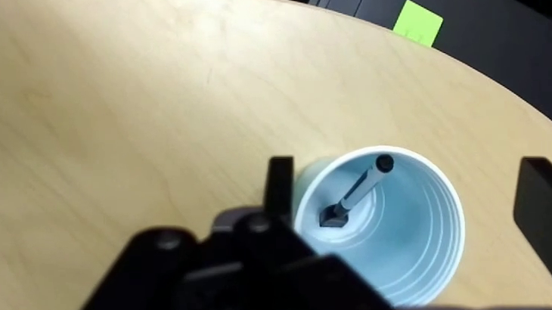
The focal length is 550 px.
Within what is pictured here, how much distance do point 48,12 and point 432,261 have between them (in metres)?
0.297

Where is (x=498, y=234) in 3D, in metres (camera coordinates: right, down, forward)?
(0.184, 0.065, 0.453)

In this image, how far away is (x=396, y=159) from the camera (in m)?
0.314

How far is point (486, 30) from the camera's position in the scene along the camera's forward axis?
66.9 cm

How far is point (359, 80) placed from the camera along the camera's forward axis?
421 mm

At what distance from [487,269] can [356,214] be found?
0.477 feet

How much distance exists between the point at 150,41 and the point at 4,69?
0.097m

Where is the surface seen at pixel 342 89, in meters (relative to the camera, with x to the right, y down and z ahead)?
(0.051, -0.050, 0.419)

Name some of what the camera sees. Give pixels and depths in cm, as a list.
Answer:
- light wood table (79,113): 38.8 cm
- teal cup (420,220): 34.5 cm
- pen (361,187): 33.6 cm

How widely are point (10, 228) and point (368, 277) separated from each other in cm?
24.2

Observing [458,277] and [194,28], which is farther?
[458,277]

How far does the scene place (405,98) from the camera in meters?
0.429

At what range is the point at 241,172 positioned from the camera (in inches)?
16.20

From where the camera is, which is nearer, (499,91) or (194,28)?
(194,28)

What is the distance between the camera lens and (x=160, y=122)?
397 millimetres

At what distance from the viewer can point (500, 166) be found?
448mm

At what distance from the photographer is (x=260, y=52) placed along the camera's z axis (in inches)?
15.93

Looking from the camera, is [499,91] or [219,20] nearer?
[219,20]
